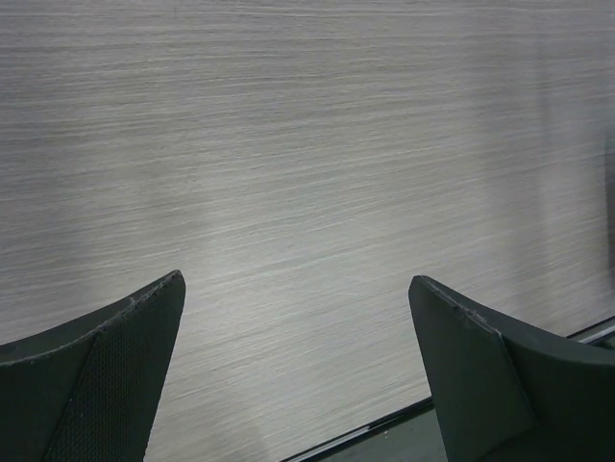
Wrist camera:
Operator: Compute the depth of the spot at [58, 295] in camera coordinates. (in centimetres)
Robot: 33.5 centimetres.
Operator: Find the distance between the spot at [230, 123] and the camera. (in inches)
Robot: 14.9 inches.
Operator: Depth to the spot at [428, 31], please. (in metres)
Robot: 0.458 metres.
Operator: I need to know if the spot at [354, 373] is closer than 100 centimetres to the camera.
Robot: Yep.
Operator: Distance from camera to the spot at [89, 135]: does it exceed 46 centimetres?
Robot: Nope.
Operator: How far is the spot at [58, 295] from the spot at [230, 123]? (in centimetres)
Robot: 22.5 centimetres.
